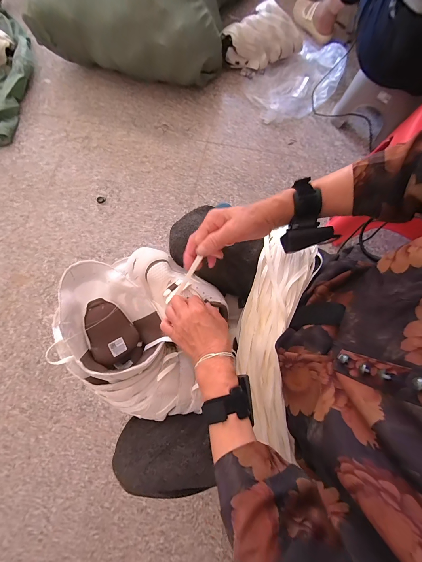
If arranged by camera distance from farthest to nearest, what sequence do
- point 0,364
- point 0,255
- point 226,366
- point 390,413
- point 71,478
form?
point 0,255 > point 0,364 > point 71,478 > point 226,366 > point 390,413

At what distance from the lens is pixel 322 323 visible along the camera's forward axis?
1.077 feet

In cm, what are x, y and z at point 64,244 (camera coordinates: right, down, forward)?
(-56.0, -14.0, 91.9)

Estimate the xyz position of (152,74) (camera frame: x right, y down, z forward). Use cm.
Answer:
(-23.9, -84.6, 98.5)

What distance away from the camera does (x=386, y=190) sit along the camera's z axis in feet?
0.992

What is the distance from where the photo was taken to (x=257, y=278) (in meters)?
0.432

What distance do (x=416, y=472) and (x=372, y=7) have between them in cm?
117.6

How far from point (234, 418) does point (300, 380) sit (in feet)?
0.335

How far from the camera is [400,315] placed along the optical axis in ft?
0.726

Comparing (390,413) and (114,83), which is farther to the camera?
(114,83)

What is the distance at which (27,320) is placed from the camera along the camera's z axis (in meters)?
0.858

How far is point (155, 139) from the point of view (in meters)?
1.010

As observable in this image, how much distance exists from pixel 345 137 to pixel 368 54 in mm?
293

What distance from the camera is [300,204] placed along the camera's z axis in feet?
1.068

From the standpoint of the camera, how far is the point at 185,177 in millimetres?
971

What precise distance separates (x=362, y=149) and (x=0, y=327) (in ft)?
5.004

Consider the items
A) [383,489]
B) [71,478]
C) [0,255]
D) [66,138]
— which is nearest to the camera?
[383,489]

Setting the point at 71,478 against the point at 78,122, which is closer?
the point at 71,478

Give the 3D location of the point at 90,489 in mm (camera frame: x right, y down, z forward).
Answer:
(-367, 634, 732)

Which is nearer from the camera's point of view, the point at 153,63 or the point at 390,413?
the point at 390,413

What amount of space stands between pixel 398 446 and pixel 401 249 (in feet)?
0.597

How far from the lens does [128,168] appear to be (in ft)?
3.229

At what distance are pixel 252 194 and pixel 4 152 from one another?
3.430 ft
